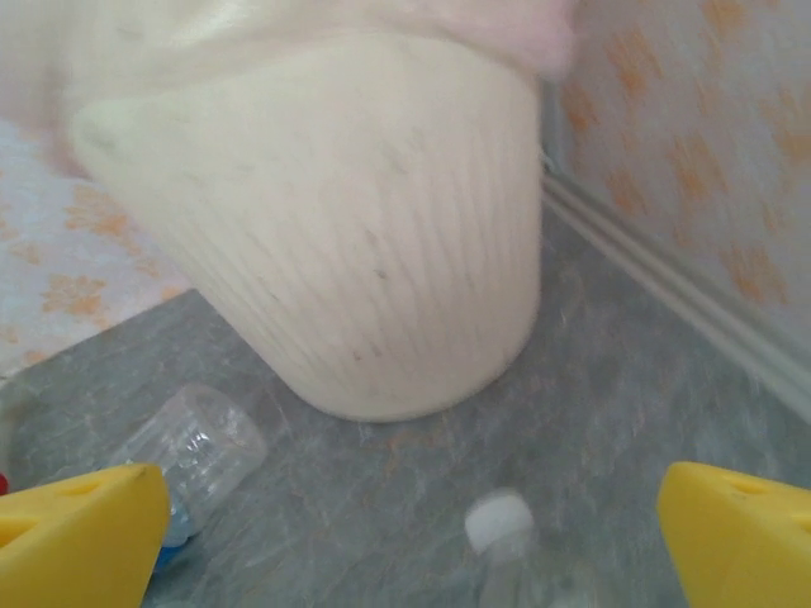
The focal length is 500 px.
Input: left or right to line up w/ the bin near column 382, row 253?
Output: left
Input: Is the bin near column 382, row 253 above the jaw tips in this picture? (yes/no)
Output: yes
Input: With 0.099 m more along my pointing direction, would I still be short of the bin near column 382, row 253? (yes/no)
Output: yes
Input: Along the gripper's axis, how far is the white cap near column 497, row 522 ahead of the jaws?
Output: 4.7 in
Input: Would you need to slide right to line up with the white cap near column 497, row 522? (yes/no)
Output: yes
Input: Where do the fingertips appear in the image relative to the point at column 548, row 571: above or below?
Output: above
